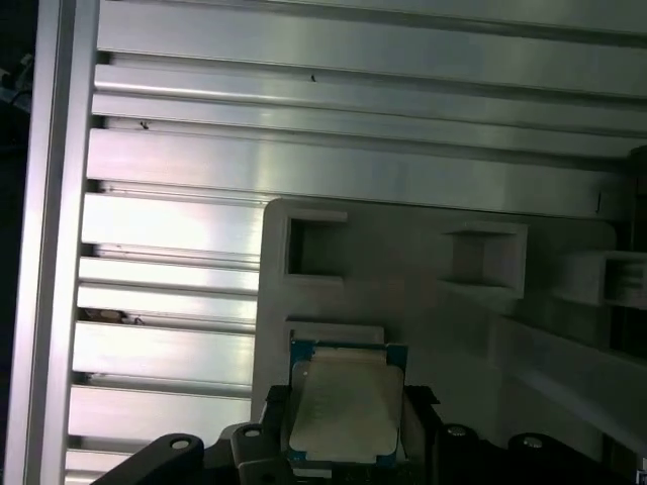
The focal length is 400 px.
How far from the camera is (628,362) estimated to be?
13.5cm

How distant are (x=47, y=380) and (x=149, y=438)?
0.237ft

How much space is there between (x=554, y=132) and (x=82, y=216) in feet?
0.98

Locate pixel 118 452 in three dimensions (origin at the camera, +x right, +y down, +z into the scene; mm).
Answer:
(-127, 127, 247)

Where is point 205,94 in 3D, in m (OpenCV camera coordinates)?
(-0.072, -0.095, 0.246)

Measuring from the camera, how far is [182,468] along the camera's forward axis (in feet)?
0.32

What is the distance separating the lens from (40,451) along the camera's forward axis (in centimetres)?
24.4

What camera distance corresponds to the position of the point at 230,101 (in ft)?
0.81

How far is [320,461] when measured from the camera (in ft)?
0.51

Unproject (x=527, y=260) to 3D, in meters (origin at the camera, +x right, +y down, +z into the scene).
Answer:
(0.125, 0.007, 0.243)

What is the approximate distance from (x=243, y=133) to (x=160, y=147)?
0.05 metres

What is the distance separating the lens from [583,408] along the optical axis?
0.518 feet

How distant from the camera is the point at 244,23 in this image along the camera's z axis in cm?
24.6

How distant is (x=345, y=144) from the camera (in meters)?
0.25

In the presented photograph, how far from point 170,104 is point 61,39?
0.08 meters

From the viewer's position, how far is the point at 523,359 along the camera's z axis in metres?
0.21

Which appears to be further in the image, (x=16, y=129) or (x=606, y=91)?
(x=16, y=129)

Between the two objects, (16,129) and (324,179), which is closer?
(324,179)

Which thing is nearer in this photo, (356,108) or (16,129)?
(356,108)

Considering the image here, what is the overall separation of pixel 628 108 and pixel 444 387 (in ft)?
0.69

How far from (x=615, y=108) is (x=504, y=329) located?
159 mm
